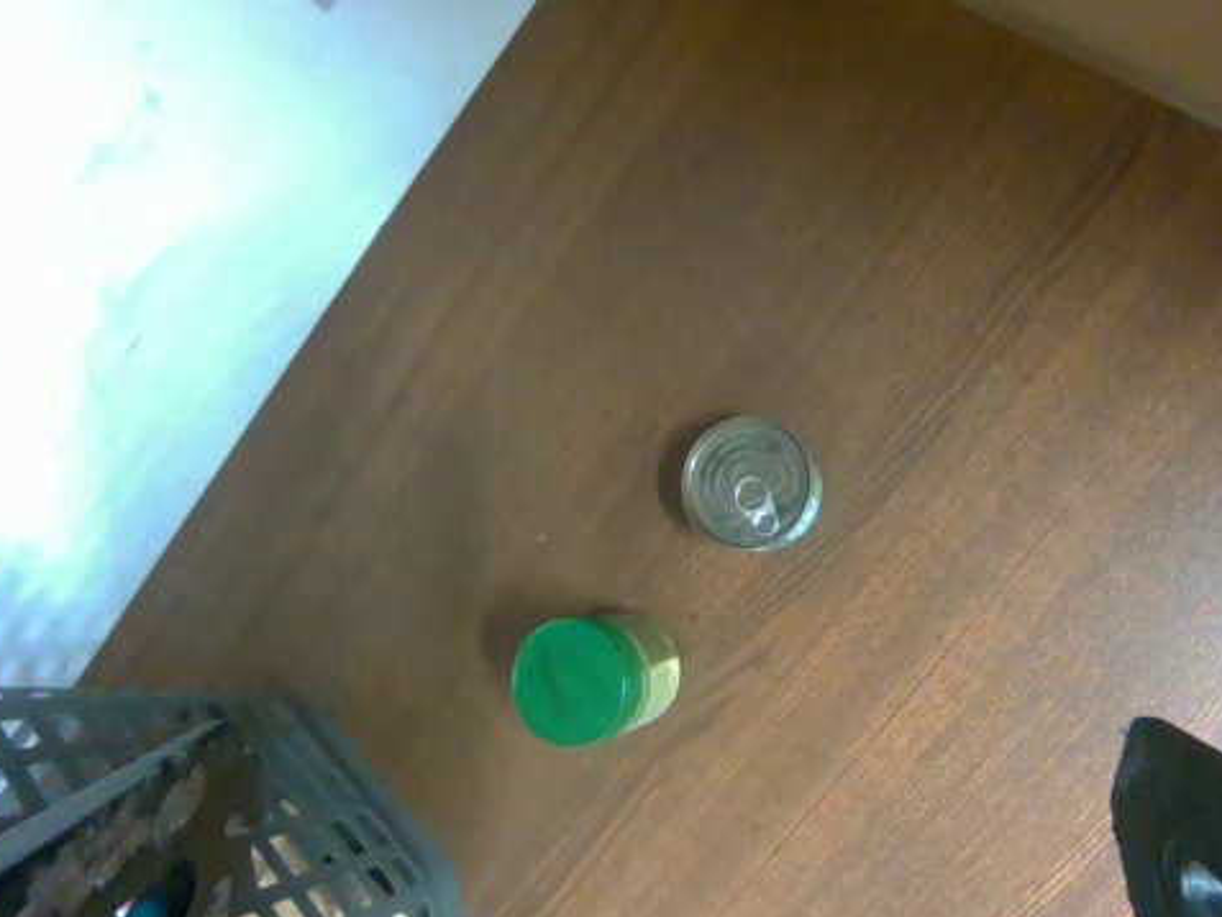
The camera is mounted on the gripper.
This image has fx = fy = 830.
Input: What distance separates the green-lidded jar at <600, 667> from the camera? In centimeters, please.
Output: I'd say 42.2 centimeters.
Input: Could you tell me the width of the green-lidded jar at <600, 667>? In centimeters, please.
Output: Best guess: 6.0 centimeters.
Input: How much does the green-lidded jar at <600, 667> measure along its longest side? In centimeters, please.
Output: It measures roughly 9.4 centimeters.
